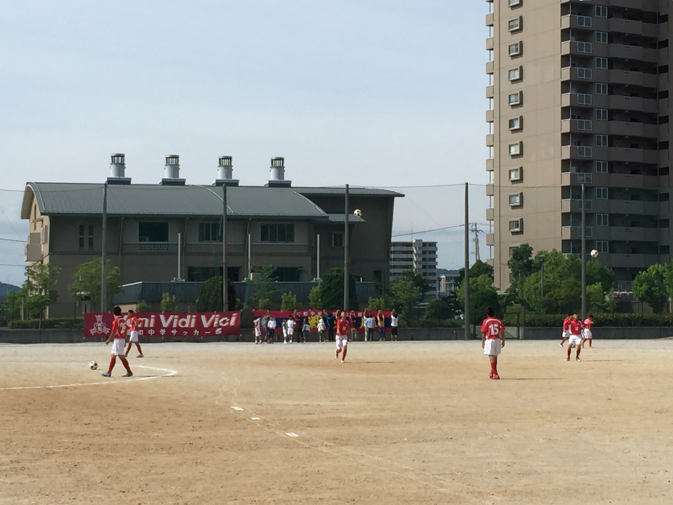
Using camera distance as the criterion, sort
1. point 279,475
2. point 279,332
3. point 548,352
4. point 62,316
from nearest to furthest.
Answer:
point 279,475, point 548,352, point 279,332, point 62,316

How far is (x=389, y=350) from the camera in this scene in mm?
48094

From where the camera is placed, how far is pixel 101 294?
74375 millimetres

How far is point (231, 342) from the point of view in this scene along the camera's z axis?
60.0 meters

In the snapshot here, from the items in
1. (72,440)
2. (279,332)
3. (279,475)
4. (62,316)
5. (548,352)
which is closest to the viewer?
(279,475)

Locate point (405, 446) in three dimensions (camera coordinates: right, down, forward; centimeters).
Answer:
(92, 259, 1404)

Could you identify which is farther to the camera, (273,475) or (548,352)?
(548,352)

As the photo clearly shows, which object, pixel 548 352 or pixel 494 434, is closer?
pixel 494 434

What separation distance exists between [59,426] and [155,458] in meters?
3.88

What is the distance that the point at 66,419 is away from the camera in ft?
56.9

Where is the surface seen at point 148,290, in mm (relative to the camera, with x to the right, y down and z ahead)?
(-13967, 2851, 78125)

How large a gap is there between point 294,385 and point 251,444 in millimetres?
10954

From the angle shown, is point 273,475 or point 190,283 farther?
point 190,283

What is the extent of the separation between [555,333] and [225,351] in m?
28.1

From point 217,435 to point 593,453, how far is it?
17.5 feet

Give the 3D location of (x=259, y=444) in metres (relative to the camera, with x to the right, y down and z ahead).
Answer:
(-1.05, 2.61, 14.27)

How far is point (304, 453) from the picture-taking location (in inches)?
528

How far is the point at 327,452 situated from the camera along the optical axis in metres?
13.5

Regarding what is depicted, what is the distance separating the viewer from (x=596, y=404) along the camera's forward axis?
66.0 ft

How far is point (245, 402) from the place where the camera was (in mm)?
20609

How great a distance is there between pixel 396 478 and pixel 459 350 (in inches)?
1449

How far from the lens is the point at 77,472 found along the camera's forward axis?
12016mm

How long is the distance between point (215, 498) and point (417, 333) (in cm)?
5581
